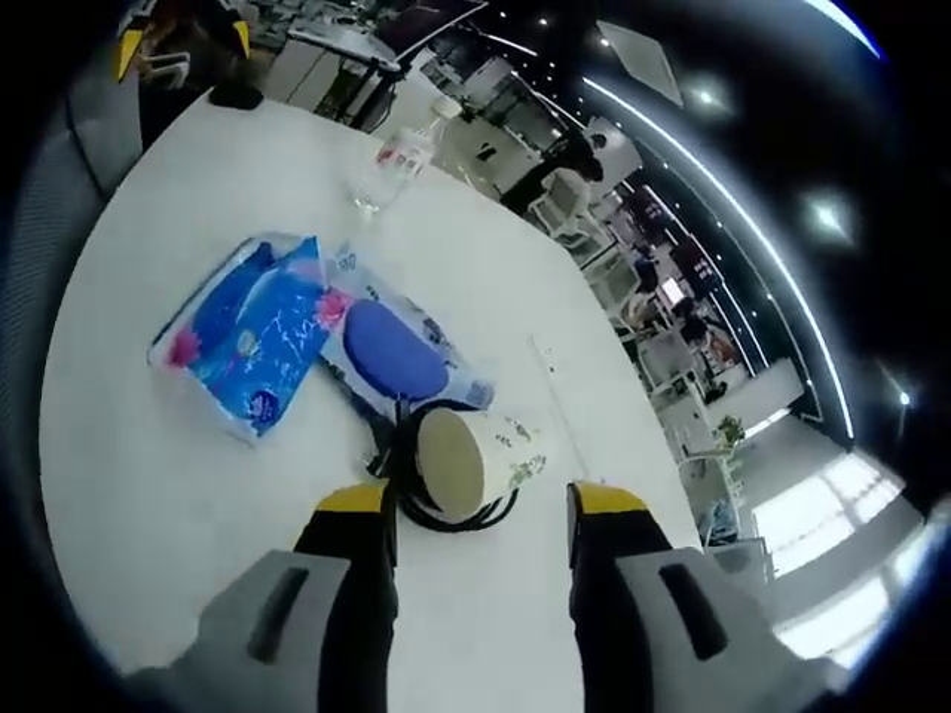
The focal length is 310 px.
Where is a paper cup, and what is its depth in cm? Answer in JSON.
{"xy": [477, 456], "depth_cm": 16.6}
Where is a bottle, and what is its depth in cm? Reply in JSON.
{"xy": [407, 152], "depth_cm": 29.4}
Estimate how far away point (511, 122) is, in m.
4.73
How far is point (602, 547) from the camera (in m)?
0.07
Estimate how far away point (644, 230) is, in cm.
294.0
